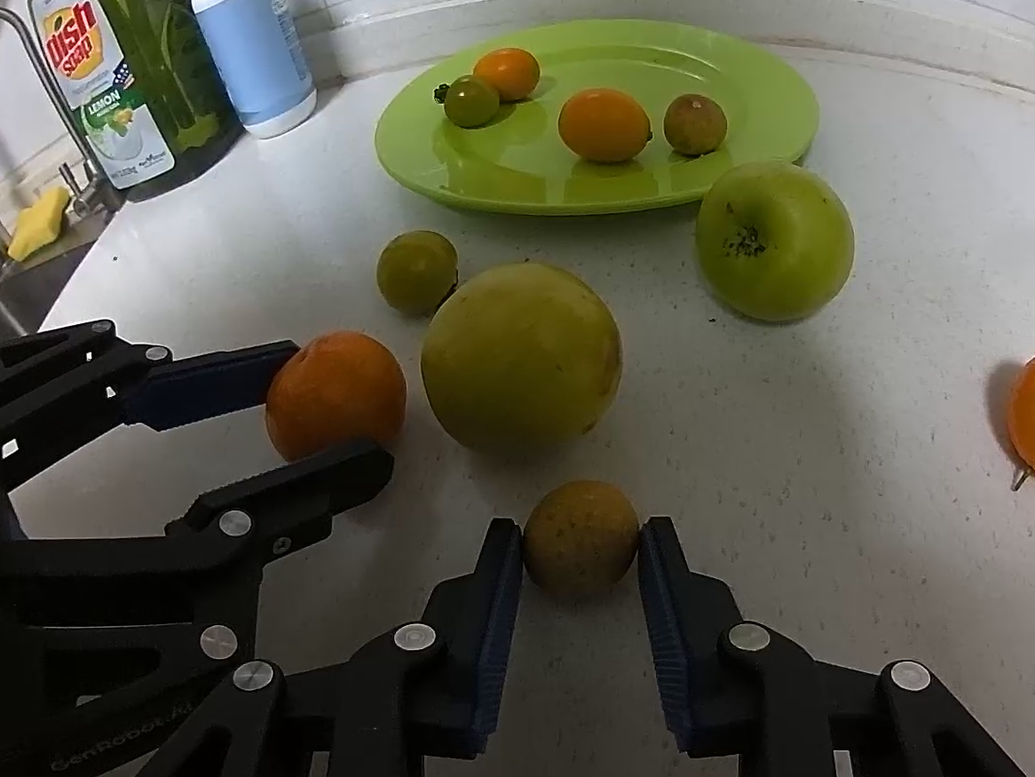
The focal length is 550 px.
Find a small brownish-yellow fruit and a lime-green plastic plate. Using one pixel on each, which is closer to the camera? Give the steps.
Small brownish-yellow fruit: pixel (579, 538), depth ~ 11.2 cm
Lime-green plastic plate: pixel (515, 162), depth ~ 22.9 cm
Compare the depths: 11.2 < 22.9
Closer to the camera: small brownish-yellow fruit
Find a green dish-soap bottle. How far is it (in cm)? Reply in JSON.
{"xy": [164, 82], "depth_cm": 23.3}
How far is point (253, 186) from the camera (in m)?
0.267
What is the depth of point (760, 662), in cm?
6.9
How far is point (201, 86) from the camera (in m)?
0.261
